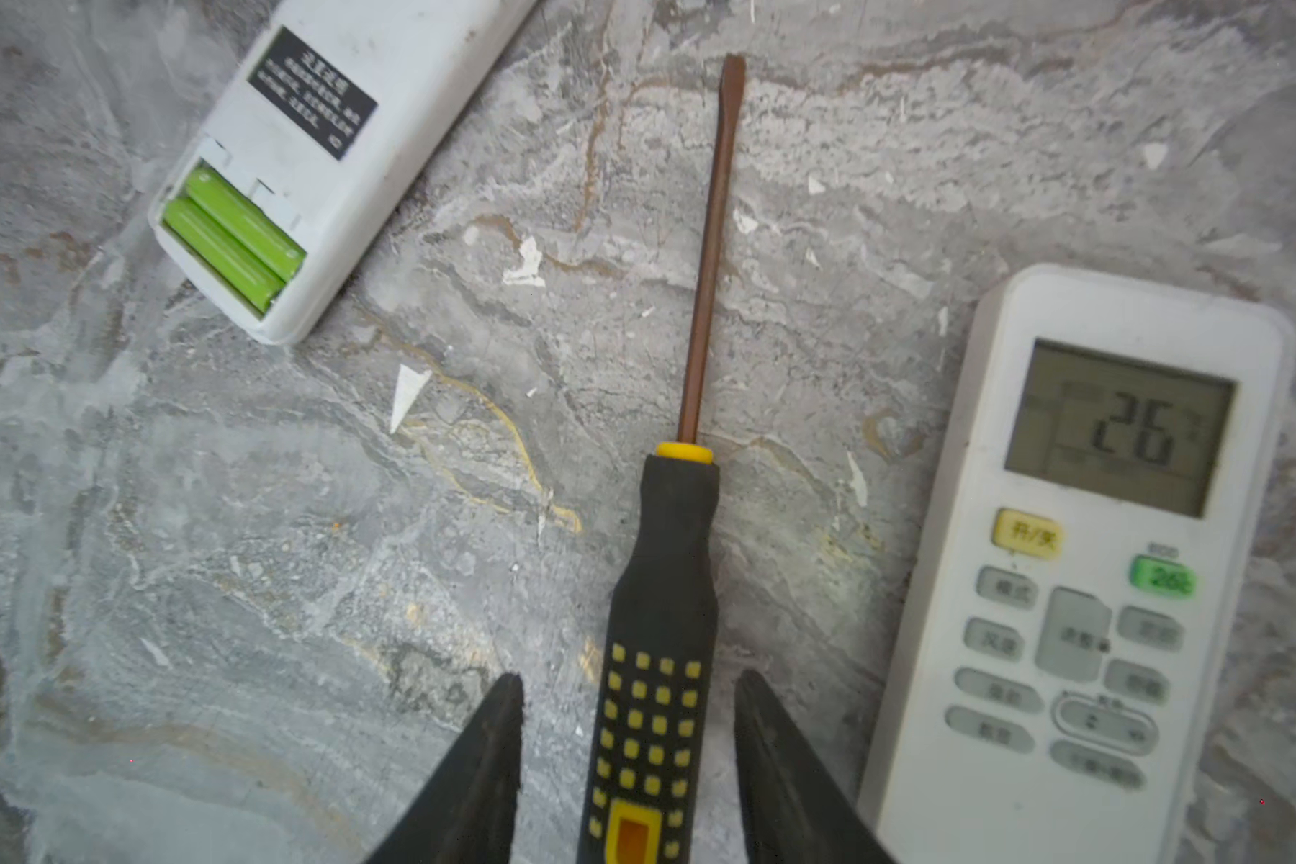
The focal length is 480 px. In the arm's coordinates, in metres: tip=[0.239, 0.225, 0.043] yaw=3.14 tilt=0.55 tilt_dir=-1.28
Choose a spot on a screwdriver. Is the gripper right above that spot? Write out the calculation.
Screwdriver: at (661, 598)
Spot straight below the gripper: (629, 672)
Offset right in the picture ≈ 0.007 m
Offset up in the picture ≈ 0.015 m
Picture right, in the arm's axes = (cos(yaw), sin(yaw)) = (cos(3.14), sin(3.14)) = (-1.000, 0.002)
Picture up, in the arm's axes = (-sin(yaw), cos(yaw)) = (-0.002, -1.000)
Move = offset right × picture right + offset up × picture up = 0.007 × (-1.000, 0.002) + 0.015 × (-0.002, -1.000) = (-0.007, -0.015) m
Target = tip + move = (0.239, 0.225) + (-0.007, -0.015) = (0.232, 0.210) m
Length of the move = √((-0.007)² + (-0.015)²) = 0.017 m
Lined up (within 0.02 m)? 0.017 < 0.02, so yes
